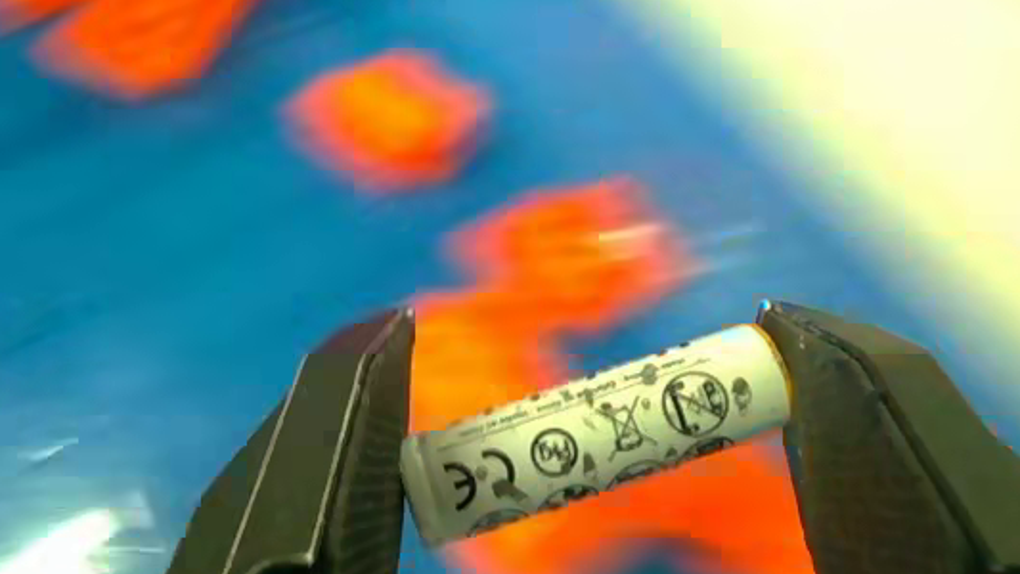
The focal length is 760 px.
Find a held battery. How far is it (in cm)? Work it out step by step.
Location: (598, 429)
Opposite edges: (409, 496), (783, 370)
Size in the image = sqrt((783 - 409)^2 + (496 - 370)^2) = 395 px
Actual size ≈ 4.7 cm
Depth = focal length * actual size / size in the image = 760 * 4.7 / 395 = 9.0 cm
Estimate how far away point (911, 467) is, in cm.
6.5
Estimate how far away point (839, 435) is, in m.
0.079
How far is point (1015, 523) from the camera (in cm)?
5.9
